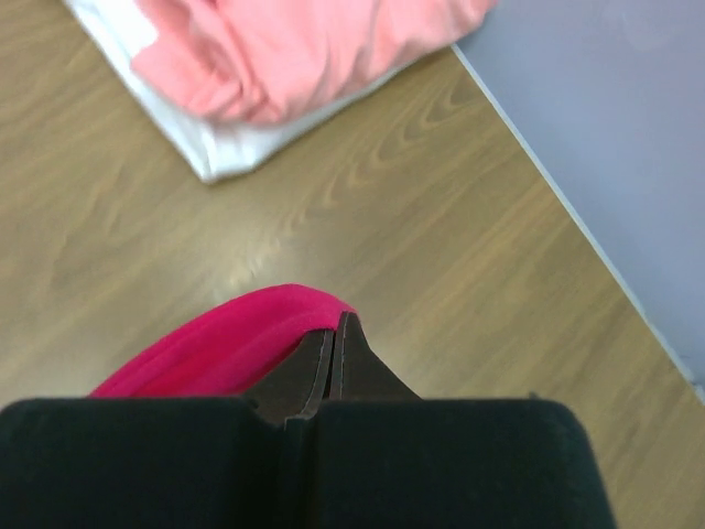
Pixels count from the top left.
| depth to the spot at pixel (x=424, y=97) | 31.4cm |
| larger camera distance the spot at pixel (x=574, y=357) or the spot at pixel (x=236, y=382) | the spot at pixel (x=574, y=357) |
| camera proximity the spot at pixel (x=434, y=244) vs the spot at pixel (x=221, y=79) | the spot at pixel (x=221, y=79) |
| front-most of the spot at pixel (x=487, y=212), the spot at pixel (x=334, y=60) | the spot at pixel (x=334, y=60) |
